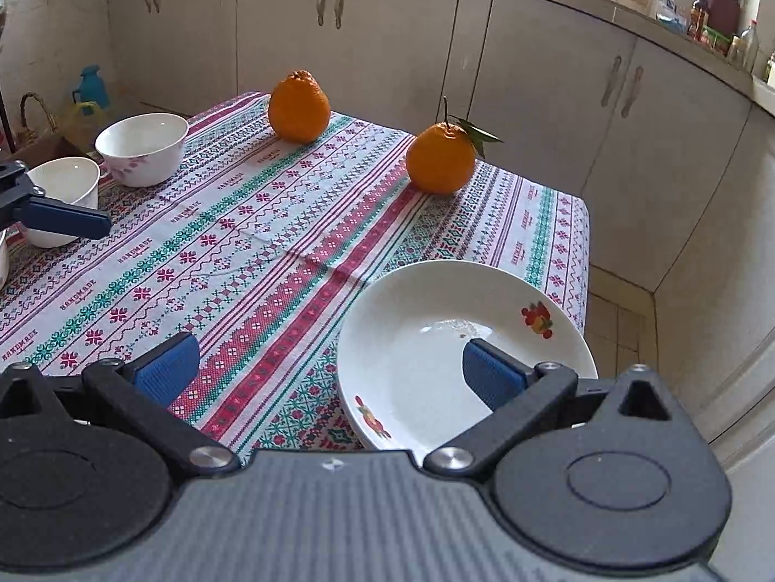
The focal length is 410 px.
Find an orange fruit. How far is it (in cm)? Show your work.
Pixel: (298, 110)
Edge pixels: (272, 128), (323, 92)
Span in pixels = sqrt((323 - 272)**2 + (128 - 92)**2) = 62 px
Physical span ~ 8.0 cm
Distance = focal length * physical span / span in pixels = 410 * 8.0 / 62 = 52.9 cm
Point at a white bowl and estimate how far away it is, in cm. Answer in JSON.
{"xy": [152, 163], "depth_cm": 39.0}
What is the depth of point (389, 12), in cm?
99.3
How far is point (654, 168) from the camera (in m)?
0.820
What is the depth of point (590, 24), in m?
0.733
